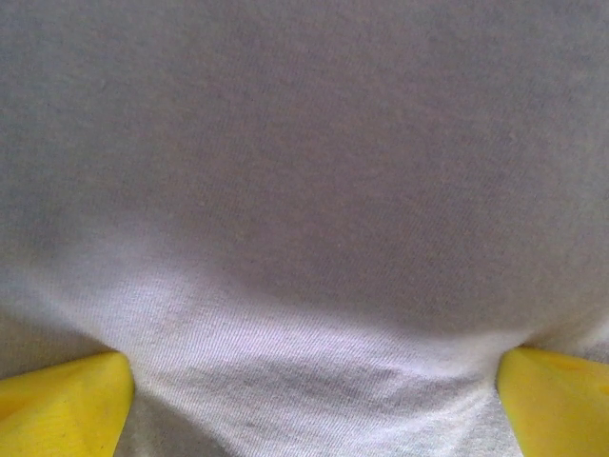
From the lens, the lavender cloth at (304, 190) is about 8.3 cm away.
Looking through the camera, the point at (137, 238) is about 8.7 cm away.
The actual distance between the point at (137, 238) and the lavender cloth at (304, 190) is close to 4.1 cm.
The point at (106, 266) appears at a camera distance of 8.9 cm.
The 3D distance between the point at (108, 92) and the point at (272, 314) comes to 6.2 cm.
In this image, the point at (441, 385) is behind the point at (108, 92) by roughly 2.3 cm.
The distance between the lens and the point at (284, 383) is 9.9 cm.
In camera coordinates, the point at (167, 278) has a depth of 9.0 cm.
